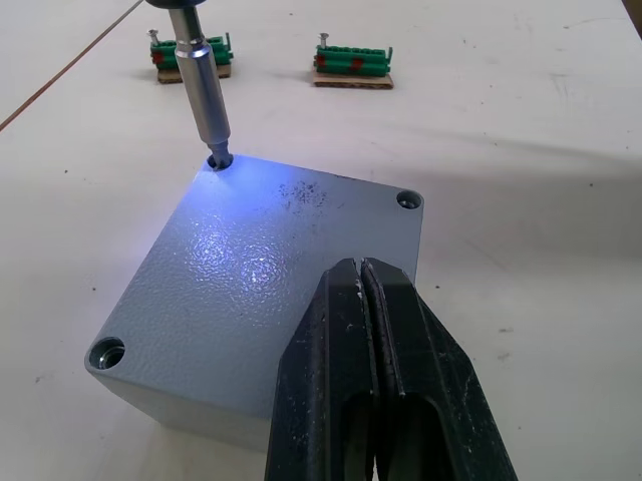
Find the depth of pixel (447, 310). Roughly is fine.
159 millimeters
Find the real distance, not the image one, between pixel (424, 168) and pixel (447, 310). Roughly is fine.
80 millimeters
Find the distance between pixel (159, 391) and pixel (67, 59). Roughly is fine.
254 millimeters
